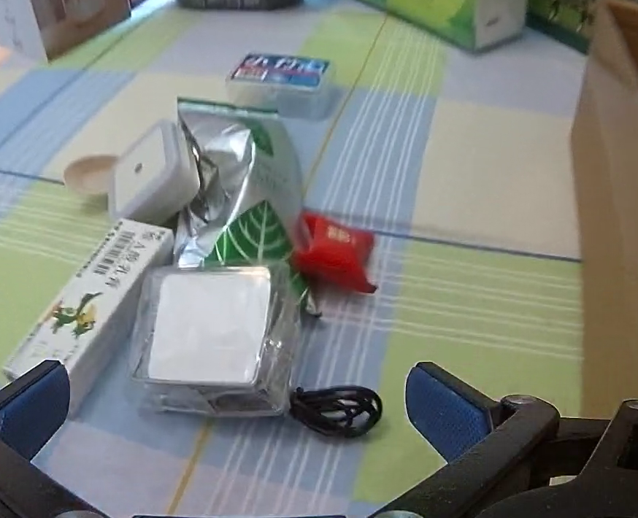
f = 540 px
Input: Compute the depth of the long white ointment box located at (85, 311) in camera coordinates.
Output: ~270 millimeters.
Input: Does pixel (236, 33) lie beyond 440 millimeters of the camera? Reply YES or NO.
Output: YES.
Input: Estimate the camera's range to the white square night light located at (147, 176).
Output: ~329 millimeters.
Input: If you stretched a string from pixel (612, 238) straight to pixel (160, 274), how long would it be?
Output: ~235 millimeters.
Input: The red packet located at (331, 254) and the beige dish located at (90, 174): which of them is farther from the lens?
Output: The beige dish.
Input: camera to the silver foil bag located at (231, 183) distance pls
Output: ~334 millimeters.
Input: Give the depth of pixel (160, 274) relative to the camera.
Output: ~266 millimeters.
